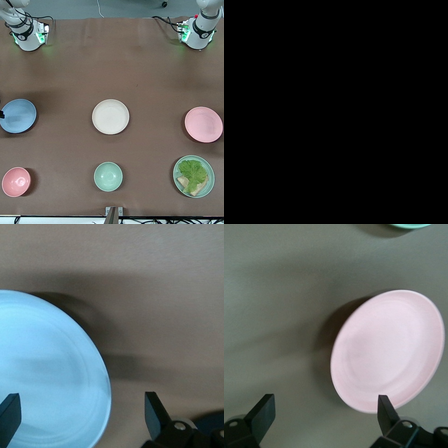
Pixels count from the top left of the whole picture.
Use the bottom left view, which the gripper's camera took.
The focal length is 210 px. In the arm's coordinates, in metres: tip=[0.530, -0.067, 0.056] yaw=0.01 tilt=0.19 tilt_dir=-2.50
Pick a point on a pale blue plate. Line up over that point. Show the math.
Pale blue plate: pixel (19, 368)
Going straight down, the gripper lands at: (93, 367)
Offset right in the image ≈ -0.085 m
Offset up in the image ≈ -0.010 m
Image right, in the arm's axes = (cos(yaw), sin(yaw)) = (cos(0.01), sin(0.01)) = (1.000, 0.010)
Image up, in the arm's axes = (-sin(yaw), cos(yaw)) = (-0.010, 1.000)
Move = offset right × image right + offset up × image up = -0.085 × (1.000, 0.010) + (-0.010) × (-0.010, 1.000) = (-0.085, -0.011) m
Target = tip + move = (0.530, -0.067) + (-0.085, -0.011) = (0.445, -0.078) m
Length of the move = √((-0.085)² + (-0.011)²) = 0.086 m
Already lined up (within 0.02 m)? 0.086 ≥ 0.02, so no
